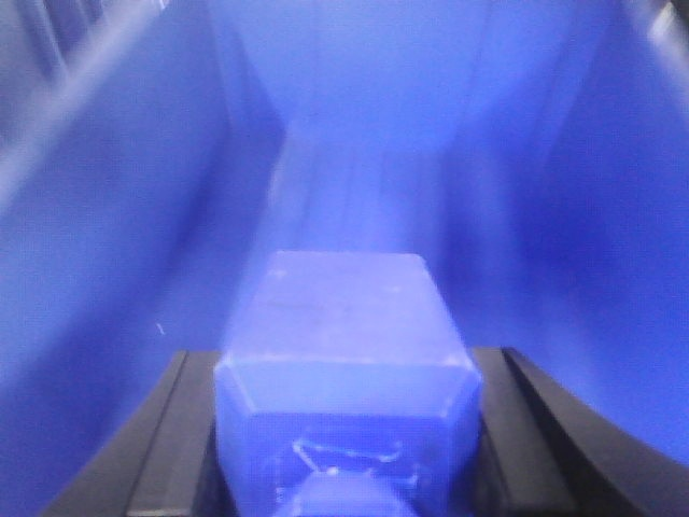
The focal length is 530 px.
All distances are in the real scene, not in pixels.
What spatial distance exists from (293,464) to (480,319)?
32.4 centimetres

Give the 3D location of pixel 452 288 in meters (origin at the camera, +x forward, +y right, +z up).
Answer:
(0.403, 0.081, -0.035)

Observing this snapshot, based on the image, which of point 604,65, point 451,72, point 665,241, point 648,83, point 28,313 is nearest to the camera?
point 28,313

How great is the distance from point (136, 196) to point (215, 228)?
9.4 centimetres

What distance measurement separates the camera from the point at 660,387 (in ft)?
0.944

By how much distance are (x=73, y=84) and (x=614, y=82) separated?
354 millimetres

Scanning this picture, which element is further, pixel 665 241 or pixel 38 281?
pixel 665 241

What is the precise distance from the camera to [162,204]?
0.380 meters

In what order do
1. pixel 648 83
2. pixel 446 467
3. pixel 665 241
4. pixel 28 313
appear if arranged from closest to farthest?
pixel 446 467 < pixel 28 313 < pixel 665 241 < pixel 648 83

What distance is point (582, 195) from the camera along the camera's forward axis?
41.8 cm

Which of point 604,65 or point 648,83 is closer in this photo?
point 648,83

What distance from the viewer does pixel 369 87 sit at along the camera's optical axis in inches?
18.66

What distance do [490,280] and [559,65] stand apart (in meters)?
0.190

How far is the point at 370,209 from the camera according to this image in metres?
0.452

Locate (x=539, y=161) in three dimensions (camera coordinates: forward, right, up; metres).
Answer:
(0.502, 0.183, 0.076)

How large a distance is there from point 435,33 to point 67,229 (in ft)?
1.033

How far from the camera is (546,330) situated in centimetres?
38.2

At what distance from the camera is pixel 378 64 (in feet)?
1.502

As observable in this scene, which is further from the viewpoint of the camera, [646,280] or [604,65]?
[604,65]

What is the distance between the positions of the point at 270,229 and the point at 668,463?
0.377 metres

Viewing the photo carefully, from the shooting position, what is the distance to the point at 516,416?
87 mm

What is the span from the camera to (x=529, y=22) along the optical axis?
422mm

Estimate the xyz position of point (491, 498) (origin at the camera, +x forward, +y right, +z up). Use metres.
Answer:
(0.076, 0.021, -0.036)
